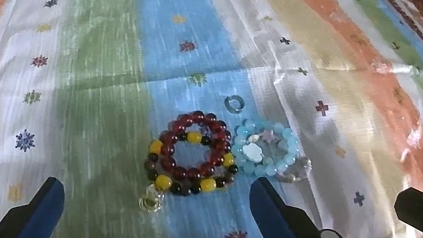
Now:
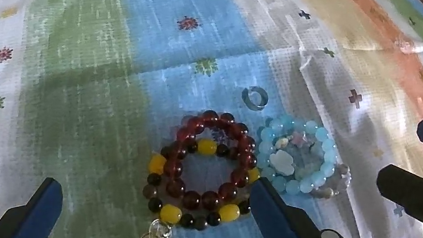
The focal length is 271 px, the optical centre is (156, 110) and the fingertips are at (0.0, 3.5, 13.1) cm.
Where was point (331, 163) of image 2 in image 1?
[293, 154]
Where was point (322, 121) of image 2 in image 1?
[289, 124]
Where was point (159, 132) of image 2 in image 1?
[159, 124]
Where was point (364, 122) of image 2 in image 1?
[329, 127]
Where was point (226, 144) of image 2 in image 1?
[209, 136]
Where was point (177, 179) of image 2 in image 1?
[170, 157]
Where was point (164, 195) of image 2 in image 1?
[159, 168]
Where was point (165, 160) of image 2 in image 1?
[162, 144]
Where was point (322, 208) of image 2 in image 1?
[286, 191]
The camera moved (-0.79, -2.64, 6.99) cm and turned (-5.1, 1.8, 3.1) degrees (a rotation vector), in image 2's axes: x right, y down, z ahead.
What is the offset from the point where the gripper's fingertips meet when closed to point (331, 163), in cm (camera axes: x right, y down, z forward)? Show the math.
Same point in image 1: (293, 154)
Lens distortion: too large to triangulate
Depth: about 17.7 cm
Right of the camera: about 13.7 cm
Down from the camera: about 4.1 cm
Offset = (right, down, depth) - fingertips = (13.7, 4.1, 17.7) - (0.0, 3.5, 13.1) = (13.7, 0.6, 4.6) cm
Between the fingers? no
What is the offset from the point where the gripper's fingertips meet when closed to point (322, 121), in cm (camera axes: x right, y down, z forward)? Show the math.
Same point in image 1: (289, 124)
Lens distortion: too large to triangulate
Depth: about 20.3 cm
Right of the camera: about 14.4 cm
Down from the camera: about 0.9 cm
Offset = (right, down, depth) - fingertips = (14.4, 0.9, 20.3) - (0.0, 3.5, 13.1) = (14.4, -2.6, 7.2) cm
Between the fingers? no
